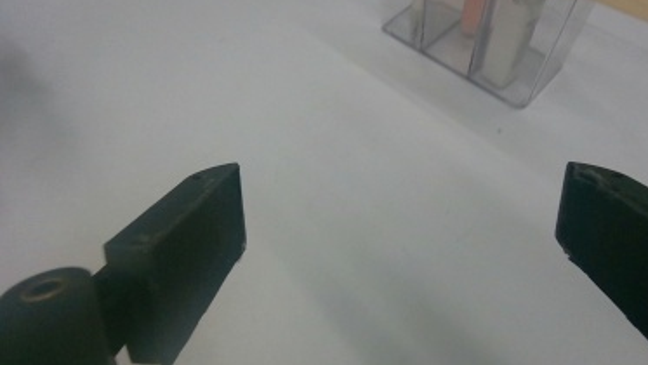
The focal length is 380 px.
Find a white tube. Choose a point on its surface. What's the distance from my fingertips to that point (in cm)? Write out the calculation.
Where the fingertips would meet: at (397, 179), depth: about 11.2 cm
White tube: at (525, 2), depth: about 19.7 cm
Ahead = object depth - fingertip depth = 19.7 - 11.2 = 8.5 cm
Right of the fingertips: about 7.4 cm
Down from the fingertips: about -8.8 cm
Straight-line distance = sqrt(ahead^2 + right^2 + down^2) = sqrt(8.5^2 + 7.4^2 + (-8.8)^2) = 14.3 cm
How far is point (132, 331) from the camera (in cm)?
6.3
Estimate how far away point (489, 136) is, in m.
0.238
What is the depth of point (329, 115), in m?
0.252
